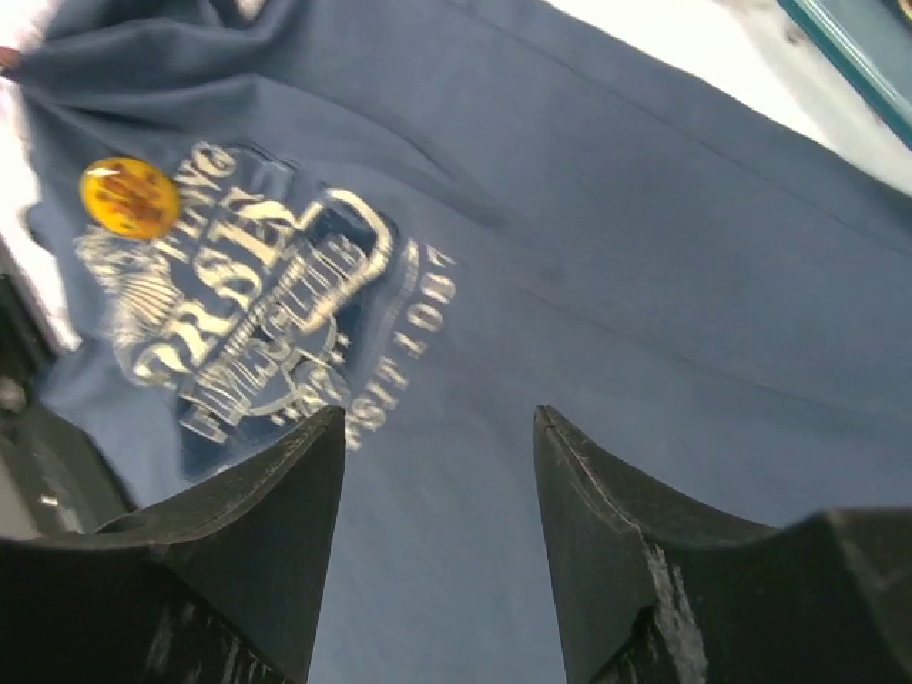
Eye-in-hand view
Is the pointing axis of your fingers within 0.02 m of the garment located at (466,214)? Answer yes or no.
no
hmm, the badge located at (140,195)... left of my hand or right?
That's left.
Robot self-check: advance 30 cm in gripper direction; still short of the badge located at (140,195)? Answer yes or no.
no
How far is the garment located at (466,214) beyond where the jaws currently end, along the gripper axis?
Around 0.139 m to go.
